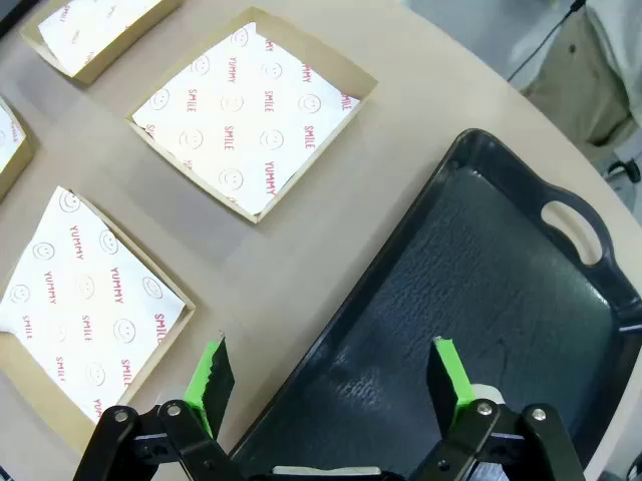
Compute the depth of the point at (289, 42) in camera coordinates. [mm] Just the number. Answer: 265
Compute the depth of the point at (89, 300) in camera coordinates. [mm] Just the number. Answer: 224
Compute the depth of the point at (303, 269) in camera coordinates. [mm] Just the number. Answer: 252
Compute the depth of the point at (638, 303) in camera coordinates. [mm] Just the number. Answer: 268
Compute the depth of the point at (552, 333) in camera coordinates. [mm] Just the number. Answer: 267
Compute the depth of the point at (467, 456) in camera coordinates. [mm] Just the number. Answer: 71
